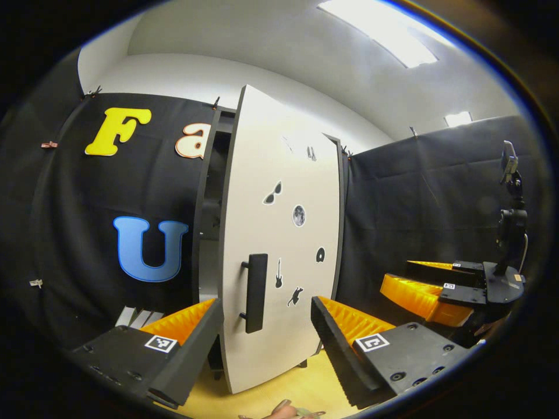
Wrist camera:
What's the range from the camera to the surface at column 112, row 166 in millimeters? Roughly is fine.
553
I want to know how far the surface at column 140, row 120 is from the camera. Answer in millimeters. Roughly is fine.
625
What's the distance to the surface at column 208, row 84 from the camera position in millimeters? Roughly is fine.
856
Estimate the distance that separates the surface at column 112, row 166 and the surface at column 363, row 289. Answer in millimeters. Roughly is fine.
1571
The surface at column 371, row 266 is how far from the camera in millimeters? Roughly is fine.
1014
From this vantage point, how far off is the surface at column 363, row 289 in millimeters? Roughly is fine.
999
